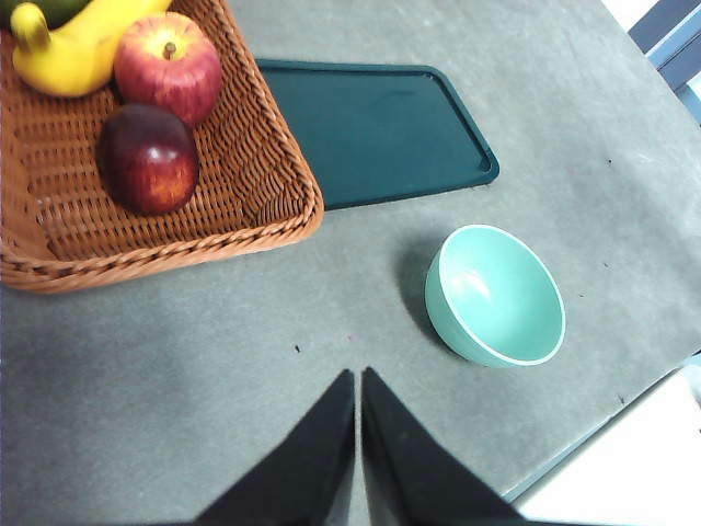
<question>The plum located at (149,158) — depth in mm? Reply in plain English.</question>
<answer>The plum located at (149,158) appears at a camera distance of 292 mm.</answer>
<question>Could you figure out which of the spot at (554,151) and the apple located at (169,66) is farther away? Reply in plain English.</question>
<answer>Comparing the spot at (554,151) with the apple located at (169,66), the object at greater depth is the spot at (554,151).</answer>
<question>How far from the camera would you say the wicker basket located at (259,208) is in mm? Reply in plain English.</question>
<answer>By my estimate, the wicker basket located at (259,208) is 365 mm from the camera.</answer>
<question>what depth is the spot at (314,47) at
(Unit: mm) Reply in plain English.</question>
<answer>The spot at (314,47) lies at roughly 517 mm from the camera.</answer>
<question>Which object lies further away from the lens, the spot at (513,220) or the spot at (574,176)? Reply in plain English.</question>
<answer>Out of the spot at (513,220) and the spot at (574,176), the one further from the camera is the spot at (574,176).</answer>
